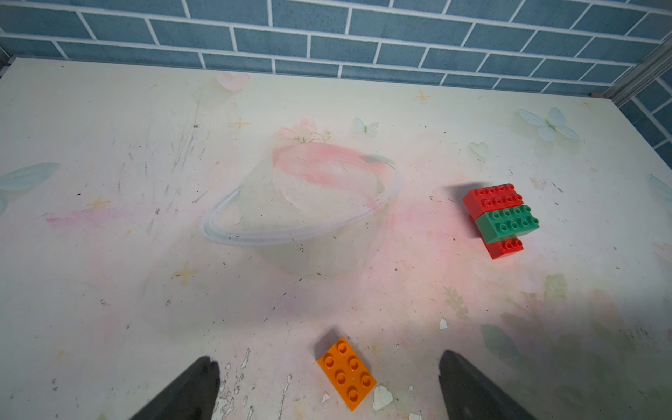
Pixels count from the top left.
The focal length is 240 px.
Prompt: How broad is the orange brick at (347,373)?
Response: Best guess: 3.1 cm.

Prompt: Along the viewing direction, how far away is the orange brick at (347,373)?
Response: It's roughly 21.1 cm from the lens.

